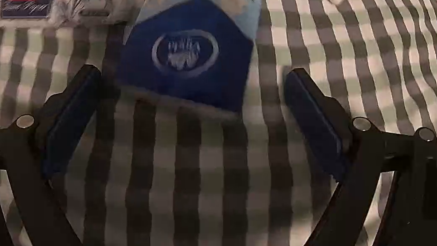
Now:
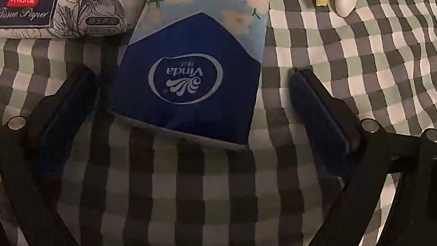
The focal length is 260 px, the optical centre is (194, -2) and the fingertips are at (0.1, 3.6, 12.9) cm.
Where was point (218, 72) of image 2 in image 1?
[214, 47]
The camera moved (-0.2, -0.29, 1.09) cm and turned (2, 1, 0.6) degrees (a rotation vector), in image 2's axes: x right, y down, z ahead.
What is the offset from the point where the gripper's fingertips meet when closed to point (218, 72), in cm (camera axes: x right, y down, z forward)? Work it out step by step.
Same point in image 1: (214, 47)
Lens distortion: too large to triangulate
Estimated depth: about 8.5 cm
Right of the camera = (x - centre x) * depth / focal length = (218 - 194) * 8.5 / 260 = 0.8 cm
Down from the camera = (y - centre y) * depth / focal length = (72 - (-2)) * 8.5 / 260 = 2.4 cm
From the fingertips = (right, down, depth) - fingertips = (0.8, 2.4, 8.5) - (0.1, 3.6, 12.9) = (0.7, -1.2, -4.4) cm
Between the fingers? no
